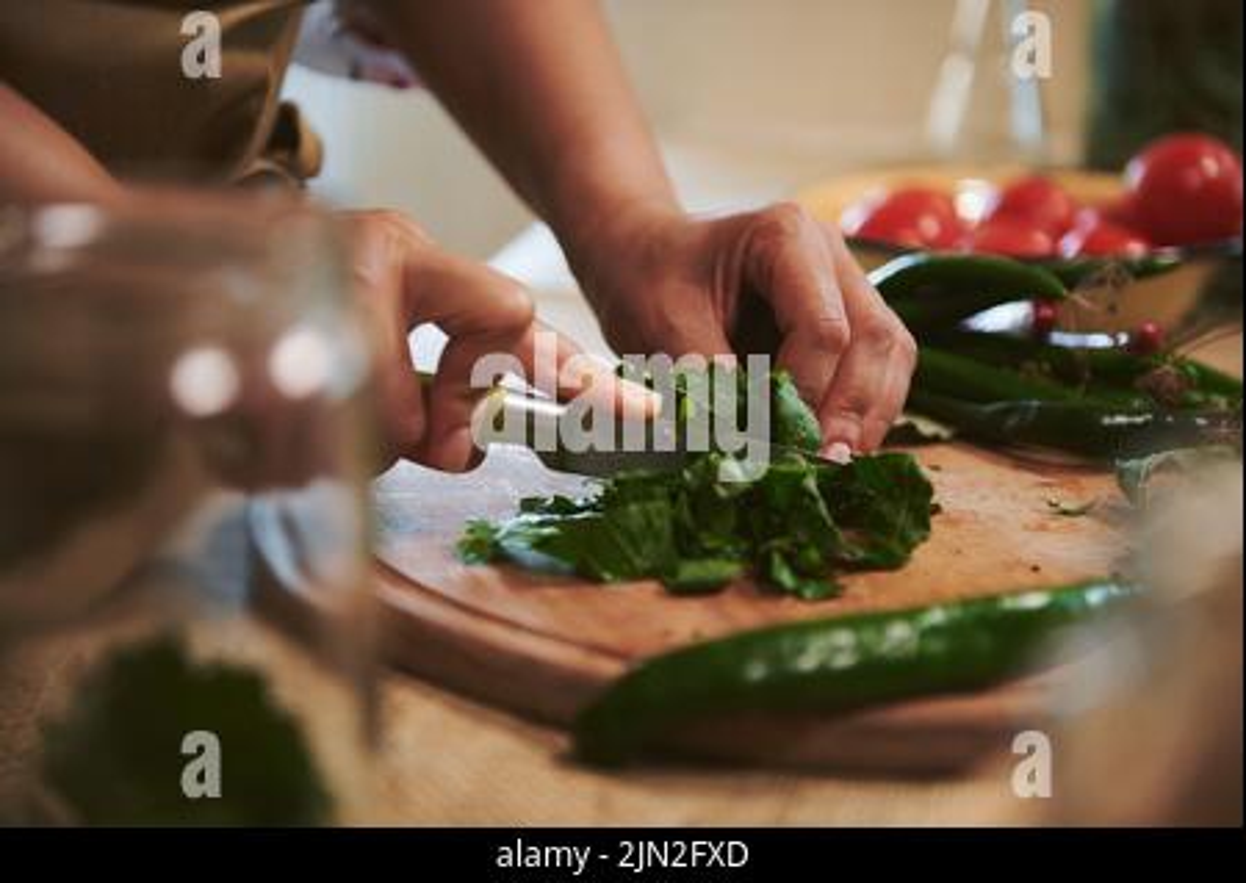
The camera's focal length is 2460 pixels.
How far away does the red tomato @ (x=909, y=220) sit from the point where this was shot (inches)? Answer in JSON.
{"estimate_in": 39}
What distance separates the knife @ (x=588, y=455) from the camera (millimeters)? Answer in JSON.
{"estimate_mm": 697}
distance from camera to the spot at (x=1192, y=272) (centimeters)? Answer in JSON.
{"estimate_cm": 89}
